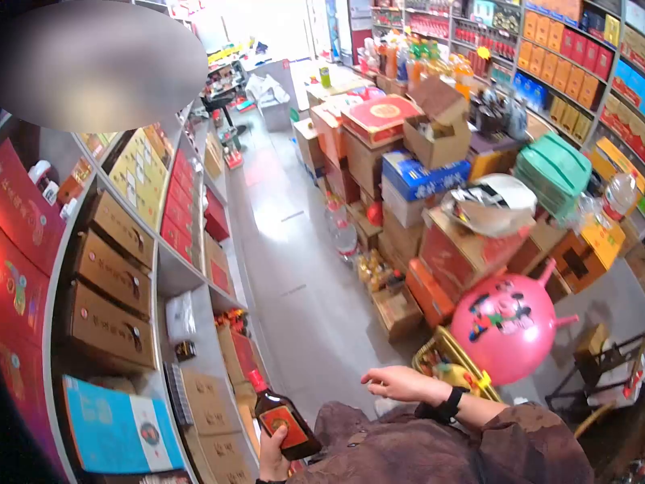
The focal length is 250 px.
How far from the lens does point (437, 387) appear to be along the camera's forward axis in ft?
1.089

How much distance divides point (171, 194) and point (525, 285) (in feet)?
4.948

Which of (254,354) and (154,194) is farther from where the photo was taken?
(254,354)

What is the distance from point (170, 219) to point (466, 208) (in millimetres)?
1163

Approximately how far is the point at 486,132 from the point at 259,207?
1977 millimetres

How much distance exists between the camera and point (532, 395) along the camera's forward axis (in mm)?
944

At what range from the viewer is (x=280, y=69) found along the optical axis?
2.462 m

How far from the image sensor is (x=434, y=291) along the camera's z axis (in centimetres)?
96.8

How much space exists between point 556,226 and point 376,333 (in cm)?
117.3

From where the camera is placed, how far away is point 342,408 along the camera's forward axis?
2.389 ft

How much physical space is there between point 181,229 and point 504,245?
131.6cm

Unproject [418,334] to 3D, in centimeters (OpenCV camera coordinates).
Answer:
(52.1, 52.2, 123.8)

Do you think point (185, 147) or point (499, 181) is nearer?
point (499, 181)

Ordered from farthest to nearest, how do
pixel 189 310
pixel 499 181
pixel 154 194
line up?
pixel 189 310 > pixel 154 194 > pixel 499 181

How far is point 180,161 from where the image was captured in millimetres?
1286

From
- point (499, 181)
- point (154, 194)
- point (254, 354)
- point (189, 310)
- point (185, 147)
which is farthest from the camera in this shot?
point (185, 147)

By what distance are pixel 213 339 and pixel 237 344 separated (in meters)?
0.246

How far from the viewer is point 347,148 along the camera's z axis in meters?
1.163

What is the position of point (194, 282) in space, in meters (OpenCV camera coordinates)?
(-0.588, 0.180, 1.010)

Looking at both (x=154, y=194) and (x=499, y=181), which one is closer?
(x=499, y=181)

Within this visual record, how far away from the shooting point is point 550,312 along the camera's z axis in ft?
1.647

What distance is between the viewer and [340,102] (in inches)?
45.11

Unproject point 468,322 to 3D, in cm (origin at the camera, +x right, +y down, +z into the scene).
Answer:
(45.8, 26.2, 66.2)
